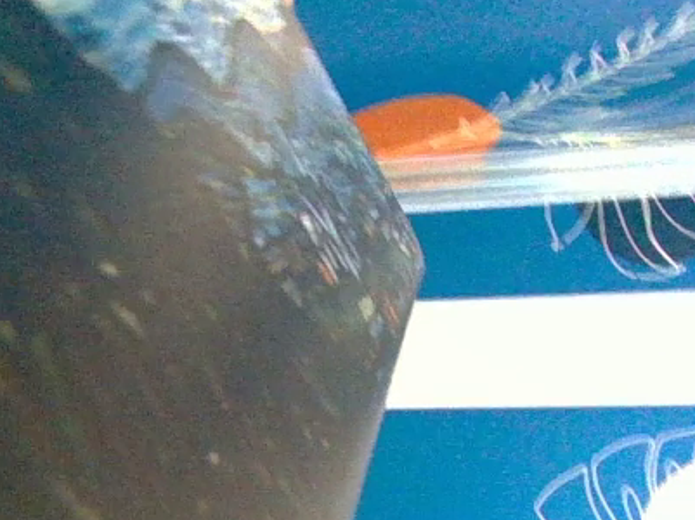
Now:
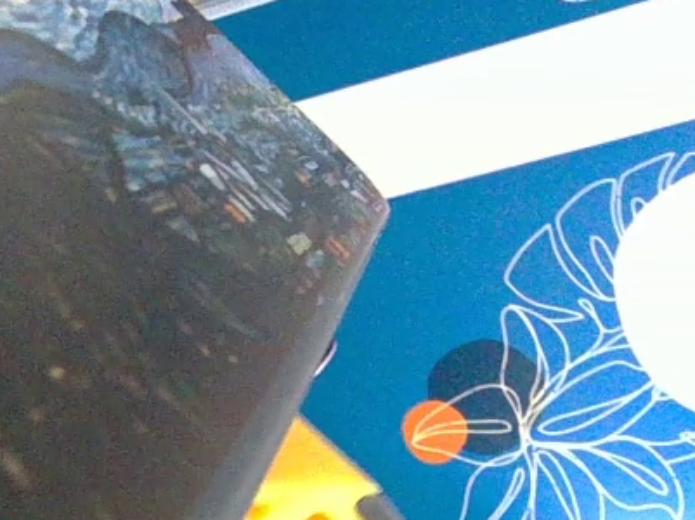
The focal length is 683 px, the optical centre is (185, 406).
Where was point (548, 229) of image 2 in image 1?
[584, 471]
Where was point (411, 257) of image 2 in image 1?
[450, 467]
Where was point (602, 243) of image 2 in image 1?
[633, 496]
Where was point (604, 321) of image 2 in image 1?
out of view
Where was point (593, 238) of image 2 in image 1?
[626, 489]
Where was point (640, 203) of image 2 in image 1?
[675, 467]
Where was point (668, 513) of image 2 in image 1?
out of view
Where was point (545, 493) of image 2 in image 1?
out of view
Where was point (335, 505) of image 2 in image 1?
out of view
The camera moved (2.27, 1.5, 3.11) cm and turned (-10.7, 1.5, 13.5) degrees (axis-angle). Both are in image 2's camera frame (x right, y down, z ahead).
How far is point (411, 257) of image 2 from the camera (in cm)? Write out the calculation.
In image 1: (450, 467)
Lens distortion: small
Without the rotation = (450, 467) rotated by (10.7, -1.5, -13.5) degrees = (424, 279)
Shift in y = 279 − 257 = 22 px
Pixels from centre = 279 − 406 = -127 px
Depth = (focal length × move down − pixels from centre × move ahead) / shift = (683 × 1.5 − (-127) × 3.11) / 22 = (1024.5 − (-394.97)) / 22 = 1419.47 / 22 = 64.5 cm
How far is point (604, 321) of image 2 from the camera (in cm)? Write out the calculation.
In image 1: out of view, so can't triangulate
Depth by eye ≈ 63.7 cm
